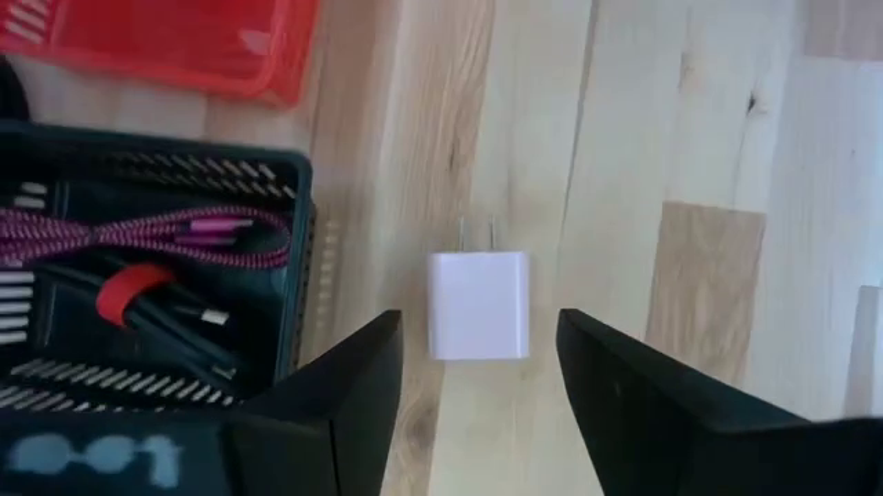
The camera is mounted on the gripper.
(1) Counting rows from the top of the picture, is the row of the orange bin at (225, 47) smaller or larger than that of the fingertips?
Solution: The row number is smaller for the orange bin at (225, 47).
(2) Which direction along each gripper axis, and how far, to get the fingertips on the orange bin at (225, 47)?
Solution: 113 mm left, 75 mm up and 130 mm forward to reach the orange bin.
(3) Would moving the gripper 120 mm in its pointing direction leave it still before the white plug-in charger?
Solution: no
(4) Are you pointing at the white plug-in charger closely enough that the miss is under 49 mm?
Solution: yes
